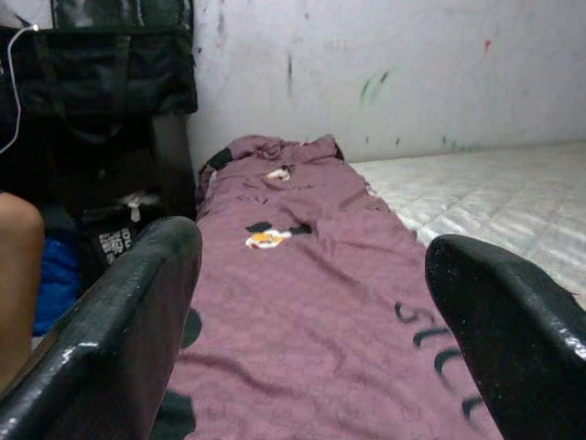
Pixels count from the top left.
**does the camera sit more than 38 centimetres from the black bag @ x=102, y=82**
yes

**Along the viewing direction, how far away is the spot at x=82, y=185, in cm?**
102.4

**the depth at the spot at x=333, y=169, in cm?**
114.4

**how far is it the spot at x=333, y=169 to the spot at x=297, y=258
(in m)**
0.602

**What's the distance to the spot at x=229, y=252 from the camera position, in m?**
0.650

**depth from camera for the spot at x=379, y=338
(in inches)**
14.8

